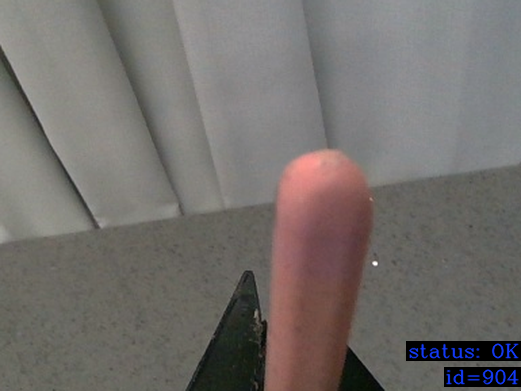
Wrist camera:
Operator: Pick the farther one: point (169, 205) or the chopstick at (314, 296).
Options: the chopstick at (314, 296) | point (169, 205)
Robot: point (169, 205)
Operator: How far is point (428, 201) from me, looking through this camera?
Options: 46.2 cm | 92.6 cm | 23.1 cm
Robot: 46.2 cm
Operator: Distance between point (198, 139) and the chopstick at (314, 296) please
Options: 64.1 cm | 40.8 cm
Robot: 40.8 cm
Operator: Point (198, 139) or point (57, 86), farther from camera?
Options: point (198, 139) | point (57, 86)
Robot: point (198, 139)
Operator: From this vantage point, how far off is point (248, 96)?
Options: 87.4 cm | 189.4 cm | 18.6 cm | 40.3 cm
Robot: 40.3 cm
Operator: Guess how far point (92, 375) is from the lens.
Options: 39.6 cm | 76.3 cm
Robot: 39.6 cm
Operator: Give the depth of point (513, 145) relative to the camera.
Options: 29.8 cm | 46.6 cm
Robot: 46.6 cm
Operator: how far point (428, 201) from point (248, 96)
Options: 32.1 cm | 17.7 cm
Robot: 17.7 cm
